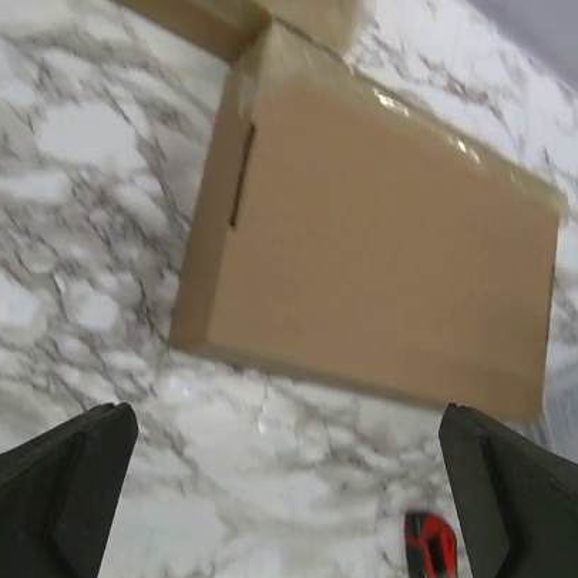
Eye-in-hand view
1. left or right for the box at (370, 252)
Should be right.
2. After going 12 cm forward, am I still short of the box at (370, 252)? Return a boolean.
True
